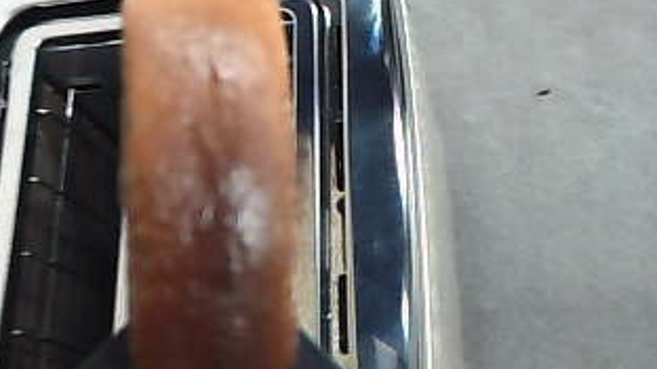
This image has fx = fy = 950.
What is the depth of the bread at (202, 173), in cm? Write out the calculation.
Physical size ≈ 1.7 cm
Edge pixels: (123, 173), (295, 173)
Apparent size = 295 − 123 = 172 px
Depth = focal length × physical size ÷ apparent size = 950 × 1.7 ÷ 172 = 9.4 cm
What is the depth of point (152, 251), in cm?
9.2
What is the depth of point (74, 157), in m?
0.34
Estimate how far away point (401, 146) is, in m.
0.27
